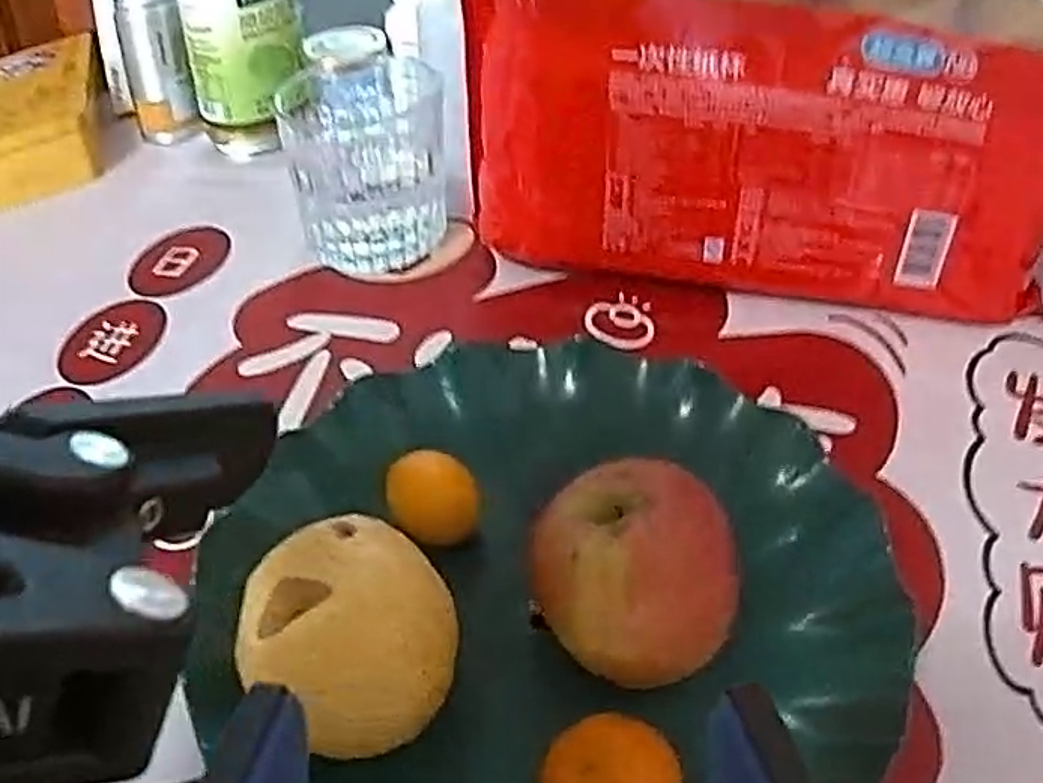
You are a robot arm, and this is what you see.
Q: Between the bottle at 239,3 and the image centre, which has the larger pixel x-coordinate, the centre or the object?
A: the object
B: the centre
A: B
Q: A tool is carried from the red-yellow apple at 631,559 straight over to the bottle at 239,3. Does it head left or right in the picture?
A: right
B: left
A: B
